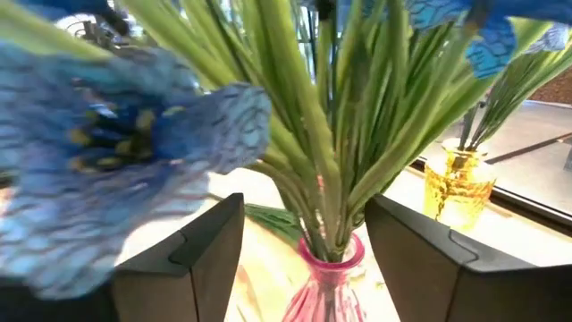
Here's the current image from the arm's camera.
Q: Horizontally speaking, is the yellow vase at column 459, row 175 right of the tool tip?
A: Yep.
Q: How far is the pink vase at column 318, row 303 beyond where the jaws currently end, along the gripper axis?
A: ~2.9 cm.
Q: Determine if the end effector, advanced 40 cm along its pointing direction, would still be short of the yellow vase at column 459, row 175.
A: Nope.
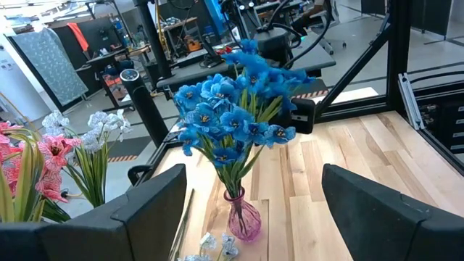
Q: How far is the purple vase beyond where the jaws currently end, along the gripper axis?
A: ~23.7 cm.
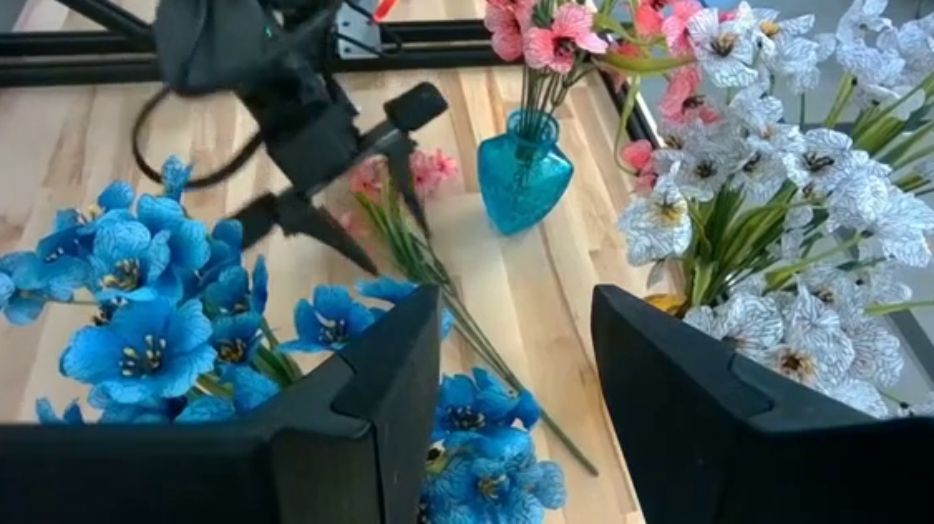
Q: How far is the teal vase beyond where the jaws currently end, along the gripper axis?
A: ~36.5 cm.
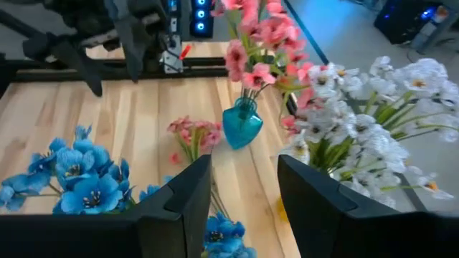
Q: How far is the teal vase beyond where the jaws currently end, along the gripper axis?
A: ~36.3 cm.
